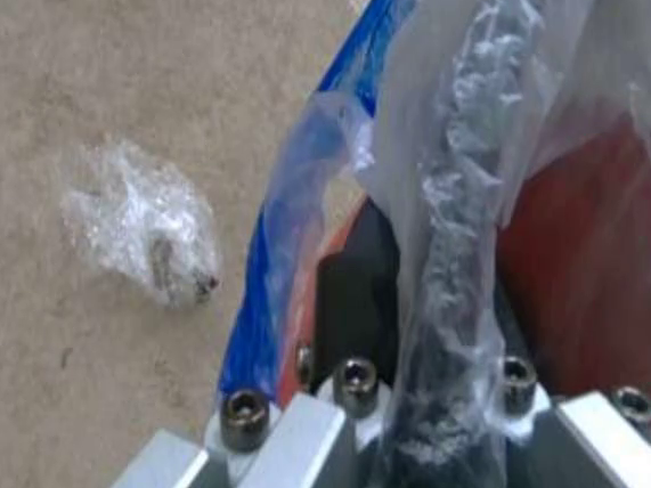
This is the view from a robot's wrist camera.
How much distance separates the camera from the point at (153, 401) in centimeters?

47.1

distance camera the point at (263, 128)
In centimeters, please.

59.8

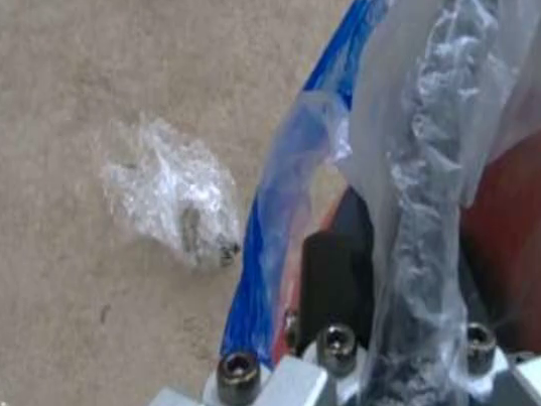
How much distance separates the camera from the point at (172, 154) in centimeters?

47.3

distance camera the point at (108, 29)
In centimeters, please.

57.5

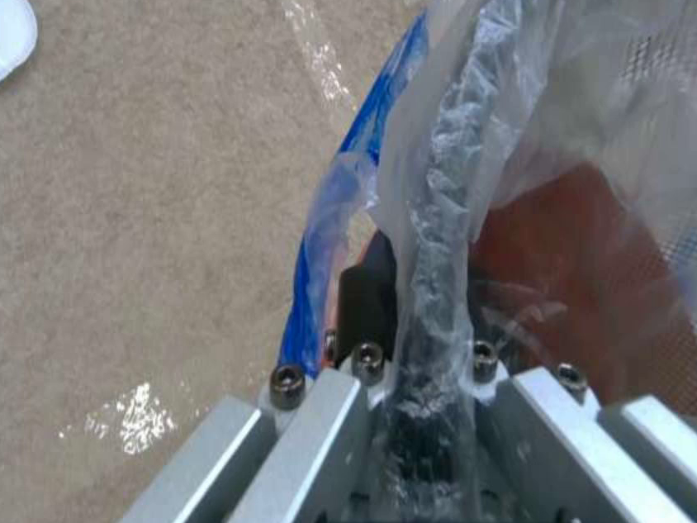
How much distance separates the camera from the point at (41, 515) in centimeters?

33.1

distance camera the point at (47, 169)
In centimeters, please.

40.4

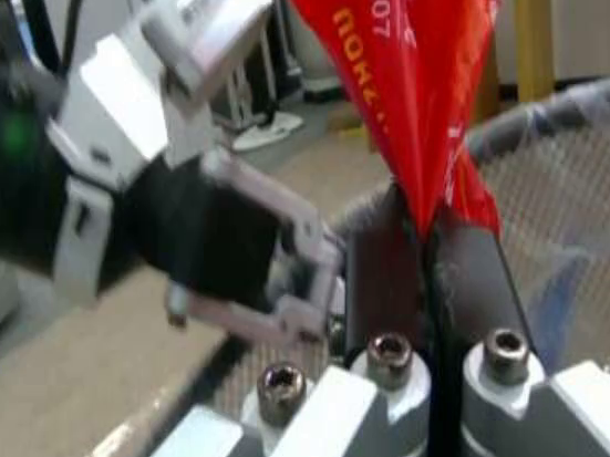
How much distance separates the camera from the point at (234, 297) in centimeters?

17.6

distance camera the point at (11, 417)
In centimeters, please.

111.1

